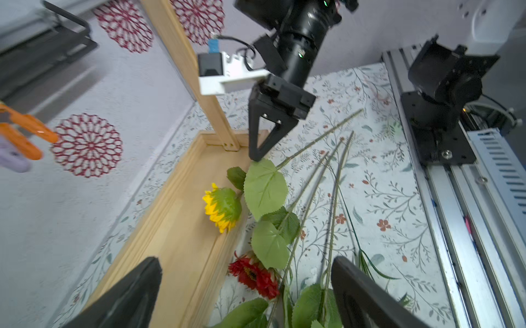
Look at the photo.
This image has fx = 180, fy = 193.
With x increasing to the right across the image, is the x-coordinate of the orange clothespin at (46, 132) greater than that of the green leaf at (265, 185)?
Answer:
No
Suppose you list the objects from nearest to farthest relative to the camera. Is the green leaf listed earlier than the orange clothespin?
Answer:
Yes
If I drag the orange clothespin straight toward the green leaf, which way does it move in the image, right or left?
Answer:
Right
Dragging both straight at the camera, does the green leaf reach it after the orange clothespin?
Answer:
No
